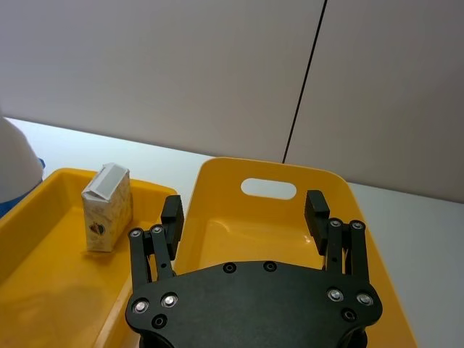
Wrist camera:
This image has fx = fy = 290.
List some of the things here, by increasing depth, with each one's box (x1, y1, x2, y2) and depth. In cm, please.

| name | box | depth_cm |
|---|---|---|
| small beige carton | [82, 163, 133, 252] | 32.6 |
| yellow plastic tray | [0, 169, 175, 348] | 33.4 |
| yellow plastic tray | [175, 158, 417, 348] | 45.8 |

